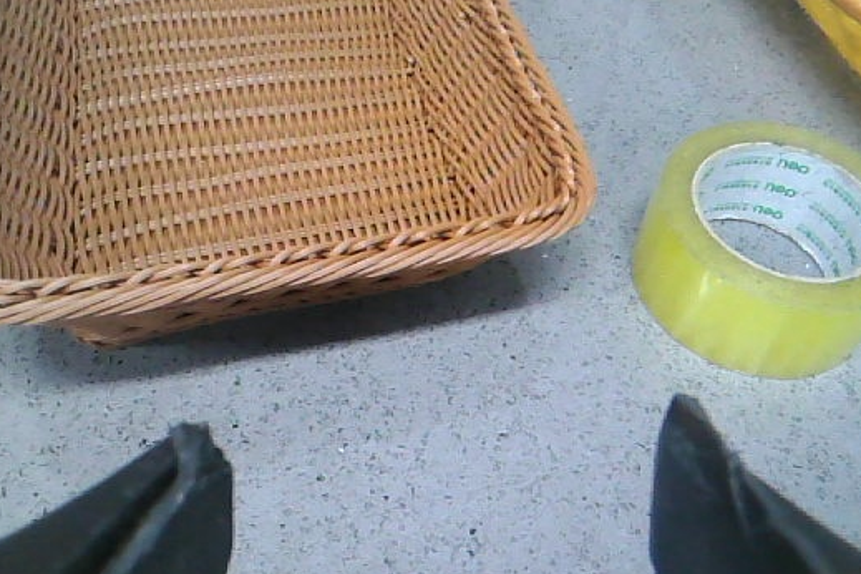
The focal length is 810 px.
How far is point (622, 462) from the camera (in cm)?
31.8
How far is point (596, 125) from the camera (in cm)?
43.8
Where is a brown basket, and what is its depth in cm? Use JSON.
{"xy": [186, 135], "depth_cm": 38.9}
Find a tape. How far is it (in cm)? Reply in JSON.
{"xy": [747, 189], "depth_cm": 38.7}
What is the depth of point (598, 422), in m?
0.328
